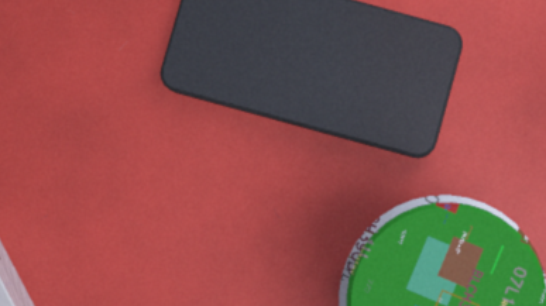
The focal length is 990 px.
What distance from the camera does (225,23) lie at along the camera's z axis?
1.727 feet

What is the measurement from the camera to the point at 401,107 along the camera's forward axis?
0.51 meters

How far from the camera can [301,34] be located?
522 millimetres

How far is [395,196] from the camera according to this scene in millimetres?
517
